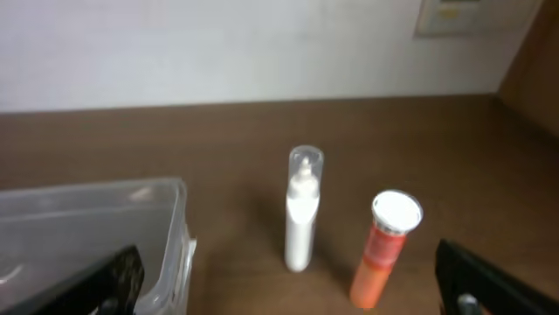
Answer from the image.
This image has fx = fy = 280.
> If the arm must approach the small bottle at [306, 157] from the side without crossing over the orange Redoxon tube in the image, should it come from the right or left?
left
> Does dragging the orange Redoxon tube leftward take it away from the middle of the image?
no
